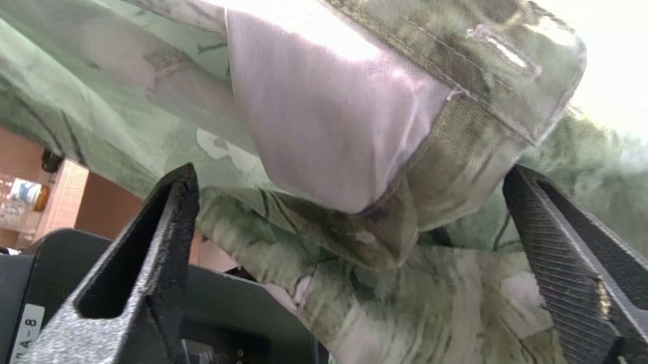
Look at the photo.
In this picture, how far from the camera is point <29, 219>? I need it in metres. The depth is 1.201 m.
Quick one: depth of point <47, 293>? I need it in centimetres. Estimated at 24.9 cm.
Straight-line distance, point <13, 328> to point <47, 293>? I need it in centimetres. roughly 2.4 cm
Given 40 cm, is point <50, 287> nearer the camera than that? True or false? True.
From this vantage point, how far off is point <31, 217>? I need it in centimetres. Roughly 119.9 cm.
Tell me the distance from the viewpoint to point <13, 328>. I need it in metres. It's 0.231 m away.
